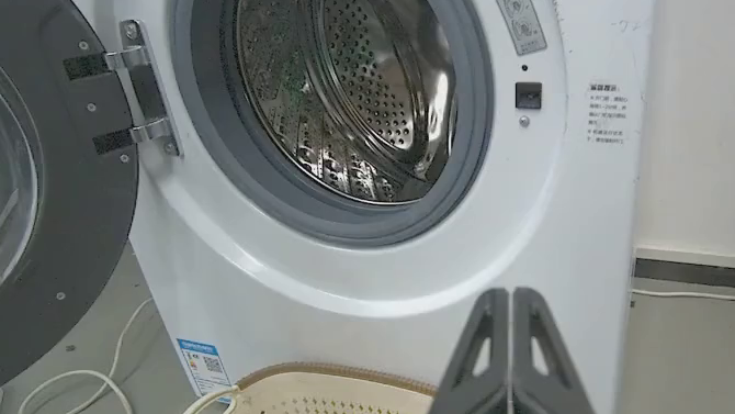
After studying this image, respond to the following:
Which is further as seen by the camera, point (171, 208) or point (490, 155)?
point (171, 208)

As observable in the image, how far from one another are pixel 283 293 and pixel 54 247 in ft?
0.726

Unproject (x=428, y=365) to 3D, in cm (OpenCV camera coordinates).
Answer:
(6.6, 17.9, 60.5)

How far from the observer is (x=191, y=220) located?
691 millimetres

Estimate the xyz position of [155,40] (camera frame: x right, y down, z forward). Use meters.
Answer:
(-0.207, -0.165, 0.625)

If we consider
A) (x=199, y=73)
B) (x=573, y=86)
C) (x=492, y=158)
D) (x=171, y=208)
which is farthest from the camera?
(x=171, y=208)

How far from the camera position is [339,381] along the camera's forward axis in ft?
2.190

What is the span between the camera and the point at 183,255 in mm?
718

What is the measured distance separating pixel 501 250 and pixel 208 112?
1.117 ft

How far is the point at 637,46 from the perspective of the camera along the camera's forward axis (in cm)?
37.5

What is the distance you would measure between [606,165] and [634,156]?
0.078ft

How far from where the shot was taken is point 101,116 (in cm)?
61.3

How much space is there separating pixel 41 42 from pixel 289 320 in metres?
0.356

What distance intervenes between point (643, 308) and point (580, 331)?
0.517m

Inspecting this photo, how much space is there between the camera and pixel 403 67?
0.897 meters

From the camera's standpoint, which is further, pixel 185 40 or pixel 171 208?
pixel 171 208

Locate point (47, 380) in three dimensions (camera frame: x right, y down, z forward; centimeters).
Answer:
(-54.1, 30.1, 103.3)

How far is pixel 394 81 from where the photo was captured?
0.912 meters

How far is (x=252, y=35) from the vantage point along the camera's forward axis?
68.9 centimetres

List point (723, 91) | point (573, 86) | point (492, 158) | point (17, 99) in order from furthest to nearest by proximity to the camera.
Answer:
point (723, 91) > point (17, 99) > point (492, 158) > point (573, 86)

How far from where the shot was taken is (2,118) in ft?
1.800

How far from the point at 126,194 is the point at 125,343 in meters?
0.561

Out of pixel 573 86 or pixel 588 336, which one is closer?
pixel 573 86
